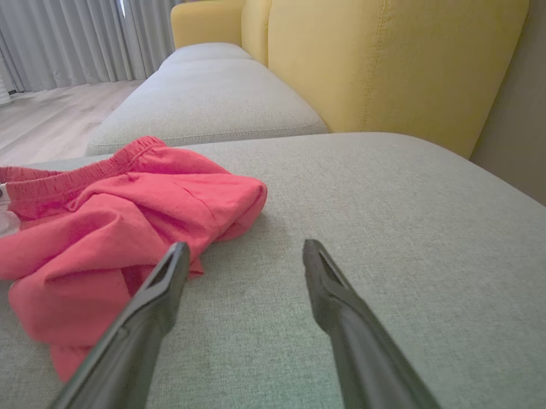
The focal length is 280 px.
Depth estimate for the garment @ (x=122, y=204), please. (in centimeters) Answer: 16.1 cm.
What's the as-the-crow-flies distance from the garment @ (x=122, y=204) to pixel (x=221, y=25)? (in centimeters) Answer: 275.5 cm.
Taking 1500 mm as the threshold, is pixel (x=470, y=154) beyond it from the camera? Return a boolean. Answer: False
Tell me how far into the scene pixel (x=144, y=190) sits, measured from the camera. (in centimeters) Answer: 19.1 cm.
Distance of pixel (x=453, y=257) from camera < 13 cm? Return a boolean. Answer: False
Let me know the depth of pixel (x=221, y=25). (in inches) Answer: 95.9 in.
